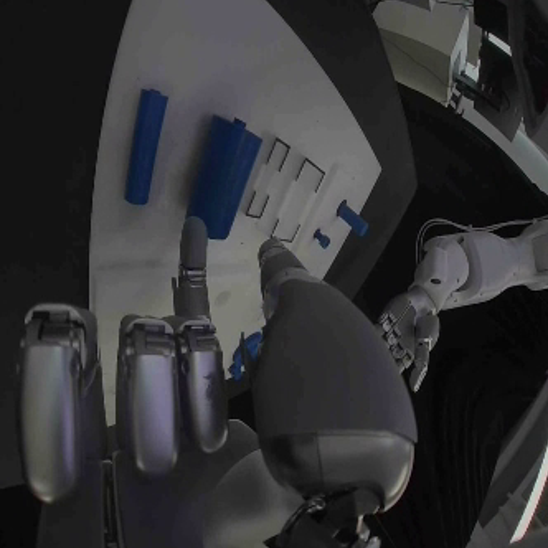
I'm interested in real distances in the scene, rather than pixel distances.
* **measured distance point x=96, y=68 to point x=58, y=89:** 2.1 centimeters.
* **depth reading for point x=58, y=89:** 5.8 centimeters.
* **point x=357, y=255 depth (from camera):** 51.9 centimeters.
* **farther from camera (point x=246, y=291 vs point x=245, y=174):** Point x=246, y=291.
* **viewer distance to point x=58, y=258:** 9.4 centimeters.
